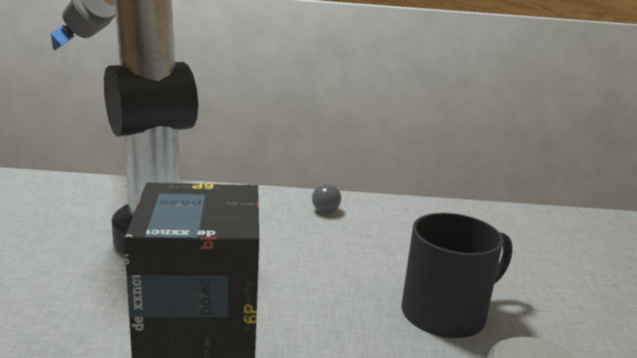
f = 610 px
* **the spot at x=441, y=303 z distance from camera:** 569 millimeters
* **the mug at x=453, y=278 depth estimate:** 556 millimeters
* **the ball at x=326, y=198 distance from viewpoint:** 787 millimeters
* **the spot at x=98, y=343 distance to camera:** 539 millimeters
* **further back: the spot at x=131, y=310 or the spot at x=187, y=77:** the spot at x=187, y=77
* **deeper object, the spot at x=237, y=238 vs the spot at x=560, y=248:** the spot at x=560, y=248
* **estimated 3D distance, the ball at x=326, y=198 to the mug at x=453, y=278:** 266 millimeters
